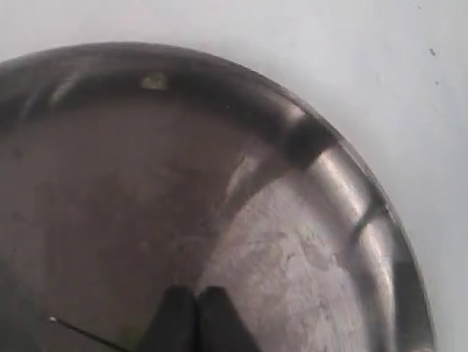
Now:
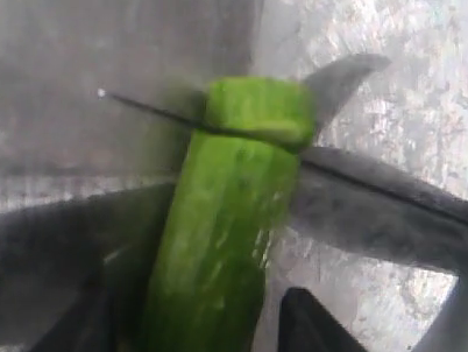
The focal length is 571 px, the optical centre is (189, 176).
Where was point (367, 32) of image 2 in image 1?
[257, 319]
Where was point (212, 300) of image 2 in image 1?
out of view
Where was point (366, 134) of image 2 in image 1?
out of view
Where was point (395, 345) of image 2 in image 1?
out of view
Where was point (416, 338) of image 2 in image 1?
out of view
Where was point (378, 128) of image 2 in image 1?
out of view
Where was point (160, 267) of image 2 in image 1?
out of view
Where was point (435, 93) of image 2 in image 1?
out of view
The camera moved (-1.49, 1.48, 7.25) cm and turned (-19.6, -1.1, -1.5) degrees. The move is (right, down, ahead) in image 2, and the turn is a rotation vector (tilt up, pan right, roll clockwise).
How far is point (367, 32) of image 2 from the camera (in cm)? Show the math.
In image 1: (257, 319)
Lens distortion: small
With the camera's turn undone = (257, 319) rotated by (19.6, 1.1, 1.5) degrees = (265, 123)
Parallax in x = 265 - 367 = -102 px
Pixels from centre = 265 - 189 = 76 px
Depth = (focal length * move right - pixels from centre * move ahead) / parallax = (571 * (-1.49) - 76 * 7.25) / (-102) = (-850.79 - 551) / (-102) = -1401.79 / (-102) = 13.7 cm
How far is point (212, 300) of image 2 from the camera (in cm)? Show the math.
In image 1: out of view, so can't triangulate
Depth by eye: about 10.4 cm
